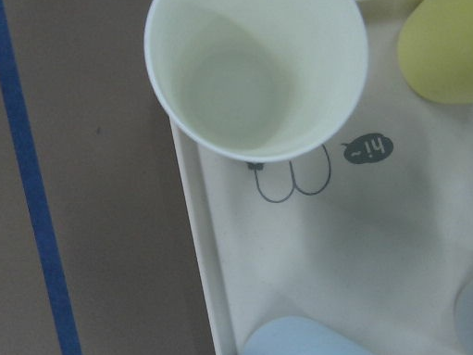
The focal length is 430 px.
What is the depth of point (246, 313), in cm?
23.0
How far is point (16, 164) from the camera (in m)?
0.220
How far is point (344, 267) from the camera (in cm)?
23.6
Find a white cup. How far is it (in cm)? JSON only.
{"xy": [257, 42], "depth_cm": 21.3}
